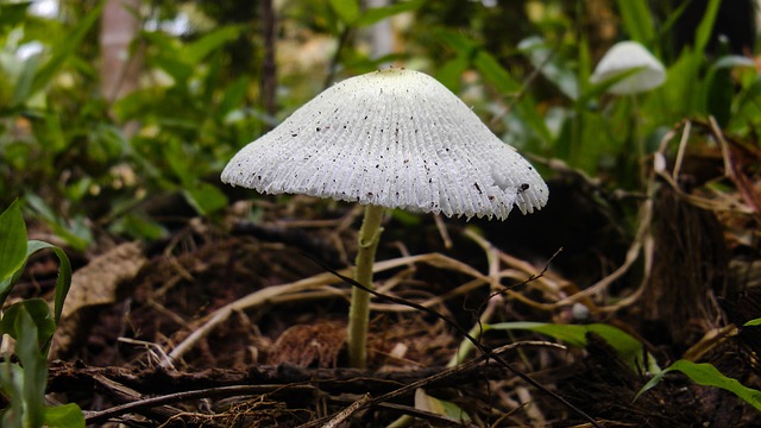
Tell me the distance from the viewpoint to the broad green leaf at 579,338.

0.191 meters or so.

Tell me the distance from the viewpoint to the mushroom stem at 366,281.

0.193 meters or so.

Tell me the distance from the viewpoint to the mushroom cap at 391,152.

0.168 meters or so.

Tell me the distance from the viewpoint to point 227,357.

0.211 meters or so.

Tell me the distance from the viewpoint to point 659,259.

0.224 meters or so.

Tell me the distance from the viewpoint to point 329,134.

0.173 meters or so.

